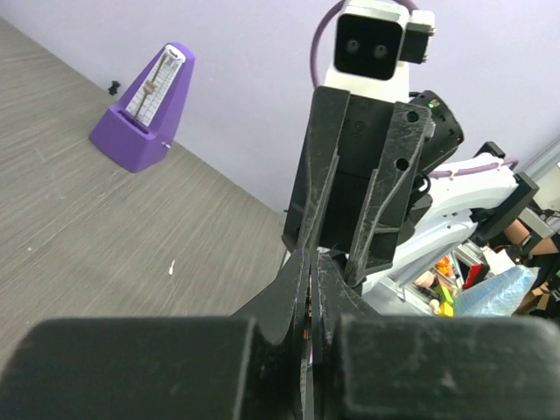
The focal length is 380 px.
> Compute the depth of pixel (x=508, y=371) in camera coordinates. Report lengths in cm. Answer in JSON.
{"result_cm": 2.9}
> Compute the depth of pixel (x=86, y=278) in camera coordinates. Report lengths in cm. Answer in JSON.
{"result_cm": 46.6}
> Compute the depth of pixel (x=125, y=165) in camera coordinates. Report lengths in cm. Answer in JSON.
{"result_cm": 63.6}
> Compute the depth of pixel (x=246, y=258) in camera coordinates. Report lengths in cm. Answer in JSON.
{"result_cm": 65.1}
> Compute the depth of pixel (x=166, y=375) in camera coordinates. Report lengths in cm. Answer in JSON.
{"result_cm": 3.2}
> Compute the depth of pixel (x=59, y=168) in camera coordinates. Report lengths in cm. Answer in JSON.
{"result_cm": 56.0}
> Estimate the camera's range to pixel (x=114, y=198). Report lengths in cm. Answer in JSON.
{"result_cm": 57.8}
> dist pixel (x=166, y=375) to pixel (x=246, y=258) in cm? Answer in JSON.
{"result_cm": 62.5}
